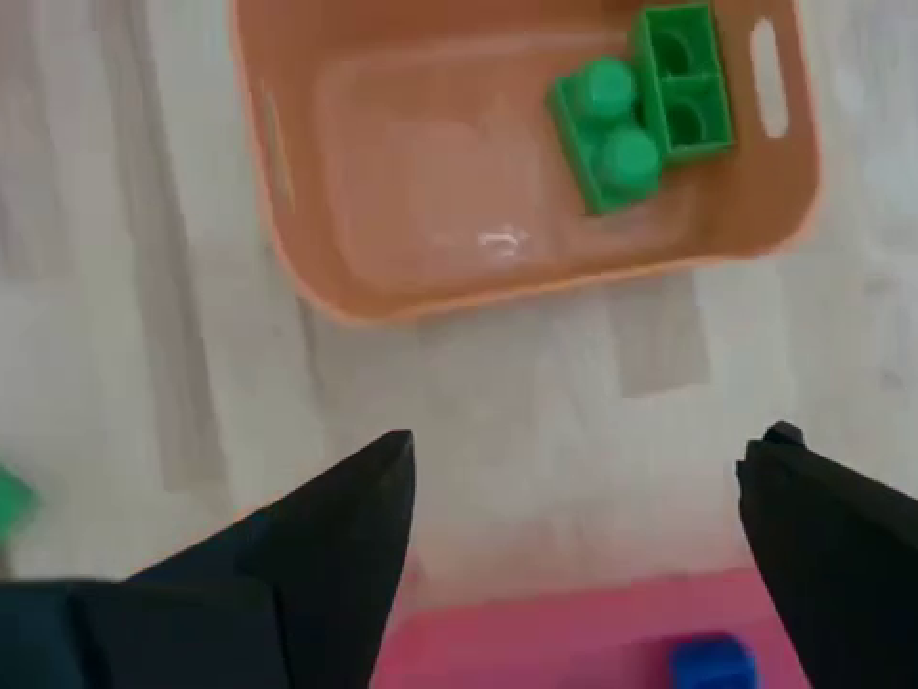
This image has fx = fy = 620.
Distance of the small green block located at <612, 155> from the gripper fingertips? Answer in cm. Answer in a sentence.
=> The distance from the fingertips to the small green block located at <612, 155> is 18.1 cm.
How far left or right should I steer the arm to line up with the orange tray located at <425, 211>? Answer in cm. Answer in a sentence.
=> Lining my fingers up with the orange tray located at <425, 211> takes a sideways move of 5.0 cm left.
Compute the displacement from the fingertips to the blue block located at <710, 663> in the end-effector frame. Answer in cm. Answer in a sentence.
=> Along the gripper's own axes, the blue block located at <710, 663> is offset from the fingertips by 7.6 cm right, 16.7 cm down and 10.7 cm forward.
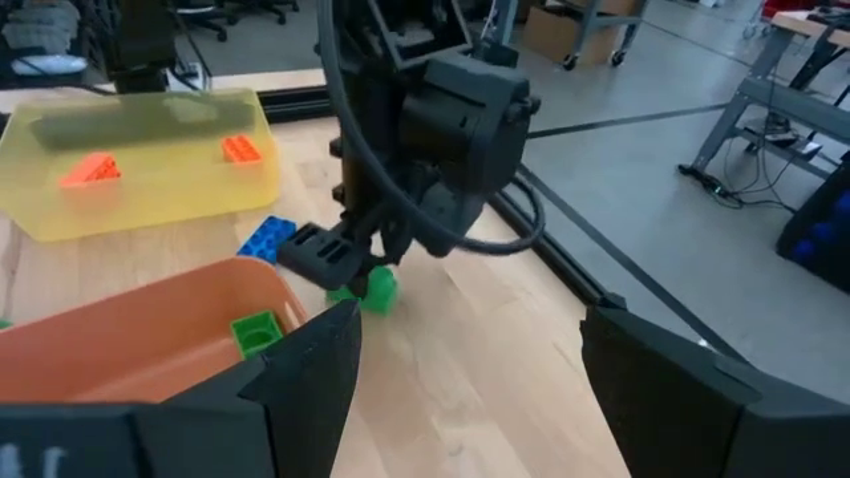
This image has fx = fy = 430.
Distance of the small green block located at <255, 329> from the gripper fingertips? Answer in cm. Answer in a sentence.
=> The distance from the fingertips to the small green block located at <255, 329> is 26.5 cm.
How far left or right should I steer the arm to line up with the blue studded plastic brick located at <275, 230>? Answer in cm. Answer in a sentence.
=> Lining my fingers up with the blue studded plastic brick located at <275, 230> takes a sideways move of 16.4 cm left.
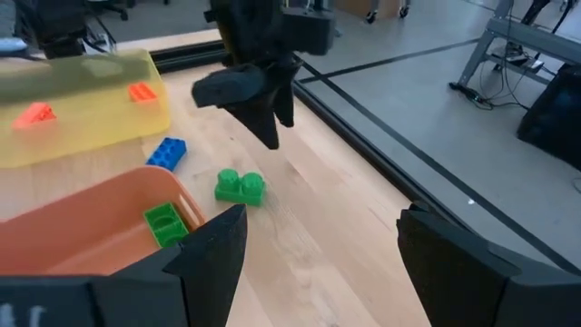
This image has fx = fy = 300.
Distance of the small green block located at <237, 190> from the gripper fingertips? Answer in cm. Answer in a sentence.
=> The distance from the fingertips to the small green block located at <237, 190> is 28.9 cm.
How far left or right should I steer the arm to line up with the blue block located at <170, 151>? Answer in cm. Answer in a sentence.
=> Lining my fingers up with the blue block located at <170, 151> takes a sideways move of 18.4 cm left.
